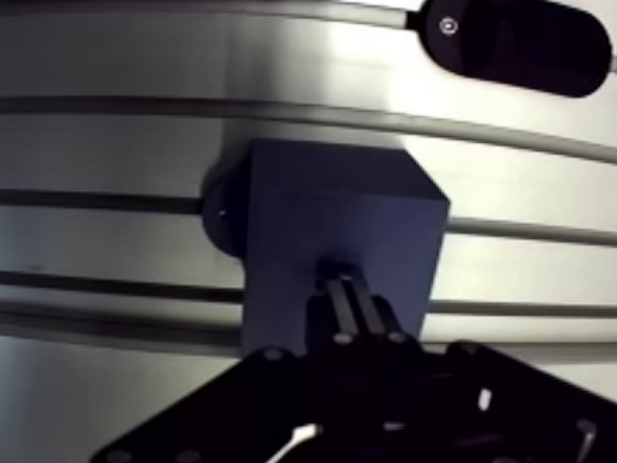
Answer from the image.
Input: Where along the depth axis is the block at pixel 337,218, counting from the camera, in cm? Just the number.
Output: 19.9
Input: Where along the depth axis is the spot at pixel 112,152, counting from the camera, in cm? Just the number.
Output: 25.0
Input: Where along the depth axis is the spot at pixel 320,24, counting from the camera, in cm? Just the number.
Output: 23.4
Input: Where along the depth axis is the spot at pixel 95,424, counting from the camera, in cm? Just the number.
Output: 30.6
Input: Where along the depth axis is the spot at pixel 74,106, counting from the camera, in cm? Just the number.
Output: 24.4
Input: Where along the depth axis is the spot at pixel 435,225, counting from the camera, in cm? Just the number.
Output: 20.4
